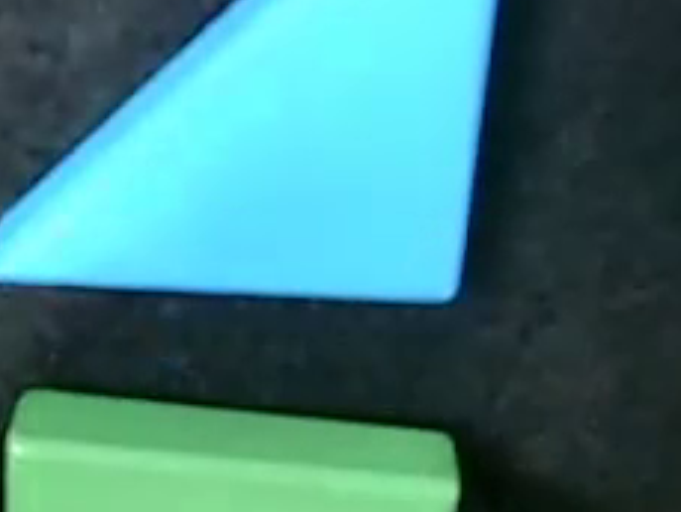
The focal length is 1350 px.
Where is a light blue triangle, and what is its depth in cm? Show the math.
Location: (292, 162)
Edges: (231, 7), (463, 258)
Apparent size = sqrt((463 - 231)**2 + (258 - 7)**2) = 342 px
Actual size ~ 2.4 cm
Distance from the camera = focal length * actual size / apparent size = 1350 * 2.4 / 342 = 9.5 cm
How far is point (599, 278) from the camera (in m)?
0.099
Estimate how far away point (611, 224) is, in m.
0.097
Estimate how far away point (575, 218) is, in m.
0.097
